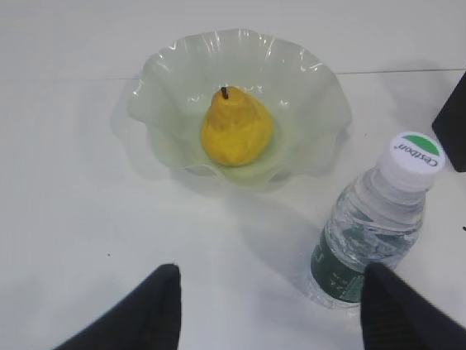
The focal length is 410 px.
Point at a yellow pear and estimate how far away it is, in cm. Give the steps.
Pixel: (235, 129)
Edges: (221, 165), (251, 96)
Size in pixels = √((251 - 221)² + (165 - 96)²) = 75 px
Physical size ≈ 7.2 cm
Distance from the camera = focal length · physical size / size in pixels = 410 · 7.2 / 75 = 39.4 cm
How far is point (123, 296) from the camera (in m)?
0.336
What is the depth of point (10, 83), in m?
0.460
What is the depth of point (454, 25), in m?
0.622
